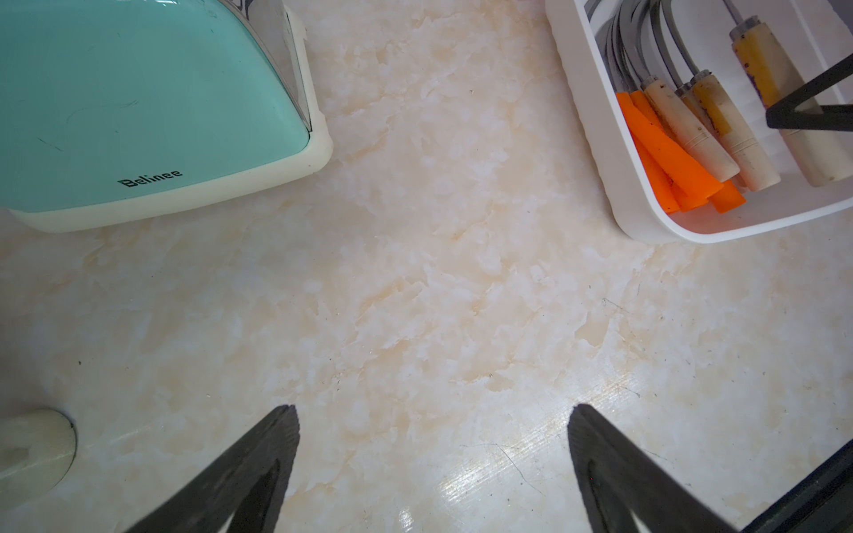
How far past the fingertips, in the pointing direction, is the white storage box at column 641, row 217? Along the tool axis, the white storage box sits beyond the tool tip by 20.6 centimeters.
What side-to-side motion aligns the claw with the mint-green toaster? Laterally, the mint-green toaster lies away from the gripper tips by 17.4 centimeters left.
Is the white storage box left or right of the robot hand? From the hand's current position, the white storage box is to the right.
Work out whether, in its camera frame, the gripper shifts up or down to point straight at the mint-green toaster. To point right at the mint-green toaster, the image-frame shift for the gripper is up.
How far ahead, along the approach direction, is the mint-green toaster from the gripper fingers? In the pointing direction, the distance still to close between the jaws and the mint-green toaster is 14.9 centimeters.
